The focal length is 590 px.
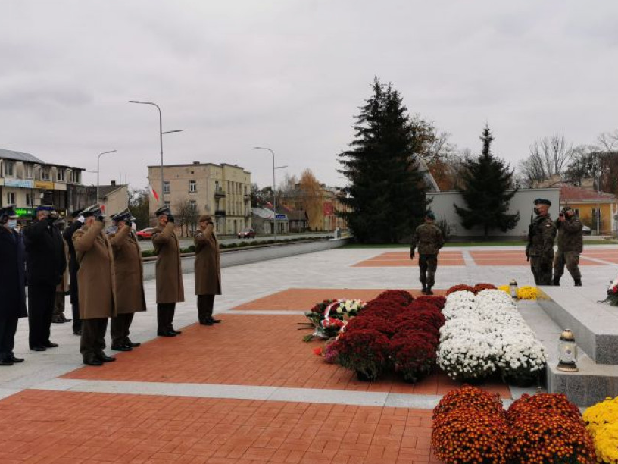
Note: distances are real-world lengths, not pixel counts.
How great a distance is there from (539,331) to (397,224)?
38.9 m

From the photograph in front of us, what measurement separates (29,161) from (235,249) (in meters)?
51.5

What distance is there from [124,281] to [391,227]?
38.9m

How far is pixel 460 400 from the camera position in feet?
14.4

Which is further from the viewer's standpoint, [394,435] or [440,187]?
[440,187]

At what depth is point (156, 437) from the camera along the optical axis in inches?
192

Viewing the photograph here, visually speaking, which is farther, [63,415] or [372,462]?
[63,415]

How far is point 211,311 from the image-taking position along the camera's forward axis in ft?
34.9

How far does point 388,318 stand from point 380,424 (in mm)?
2904

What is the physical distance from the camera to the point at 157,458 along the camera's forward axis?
14.5ft

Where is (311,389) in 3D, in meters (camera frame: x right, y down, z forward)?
(0.03, 1.67, 6.24)

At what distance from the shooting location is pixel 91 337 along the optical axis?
7.47 metres

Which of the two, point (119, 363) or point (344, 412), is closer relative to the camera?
point (344, 412)

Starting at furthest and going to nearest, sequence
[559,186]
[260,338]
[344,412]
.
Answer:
[559,186], [260,338], [344,412]

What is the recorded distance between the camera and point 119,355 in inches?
315

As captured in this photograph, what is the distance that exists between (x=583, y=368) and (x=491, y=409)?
1550 mm

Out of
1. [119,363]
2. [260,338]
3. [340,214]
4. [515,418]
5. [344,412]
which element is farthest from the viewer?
[340,214]

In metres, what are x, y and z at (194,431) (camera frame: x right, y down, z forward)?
(-0.99, 1.71, 5.00)

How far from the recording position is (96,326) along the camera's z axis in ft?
24.8

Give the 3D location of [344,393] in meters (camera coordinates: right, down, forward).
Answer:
(0.36, 1.67, 6.09)

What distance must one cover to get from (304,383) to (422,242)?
309 inches

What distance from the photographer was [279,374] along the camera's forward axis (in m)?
6.90

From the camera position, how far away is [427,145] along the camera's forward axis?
68.7m
